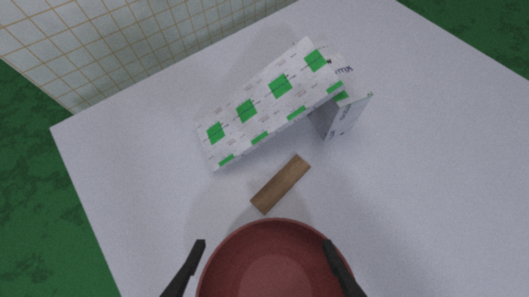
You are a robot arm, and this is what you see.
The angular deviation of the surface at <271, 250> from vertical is 49 deg.
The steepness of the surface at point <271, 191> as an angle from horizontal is 0 deg.
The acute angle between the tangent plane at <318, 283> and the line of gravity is 46 deg.
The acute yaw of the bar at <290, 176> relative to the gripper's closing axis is 46 deg.
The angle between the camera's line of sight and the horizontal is 64 deg.
